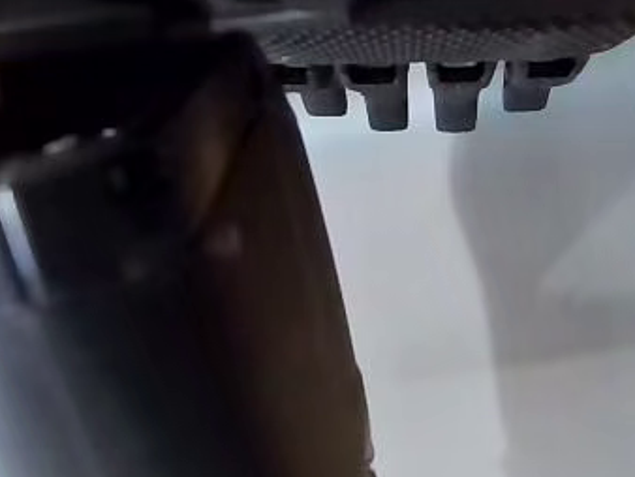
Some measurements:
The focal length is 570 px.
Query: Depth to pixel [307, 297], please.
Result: Maybe 2.6 in.
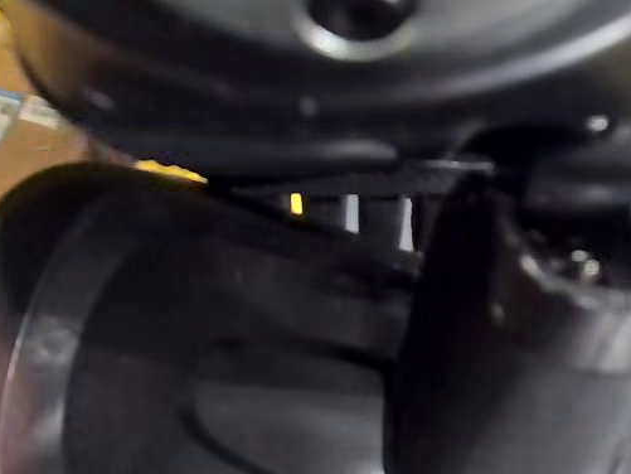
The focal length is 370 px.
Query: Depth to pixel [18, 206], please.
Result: Maybe 3.5 in.
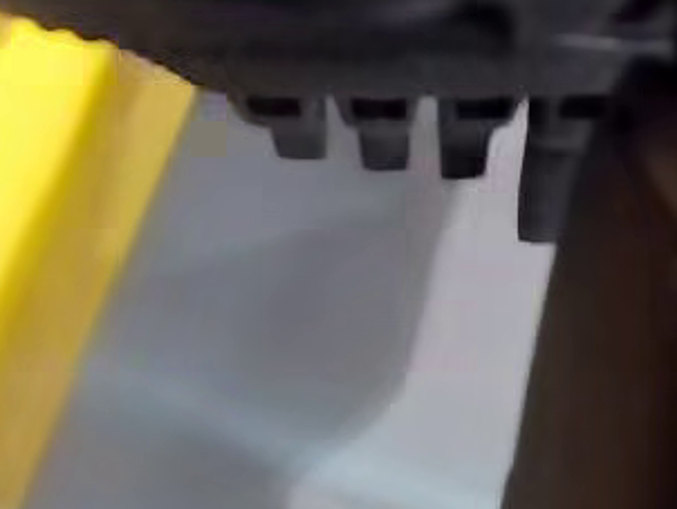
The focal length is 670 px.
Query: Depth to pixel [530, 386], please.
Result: Maybe 2.7 in.
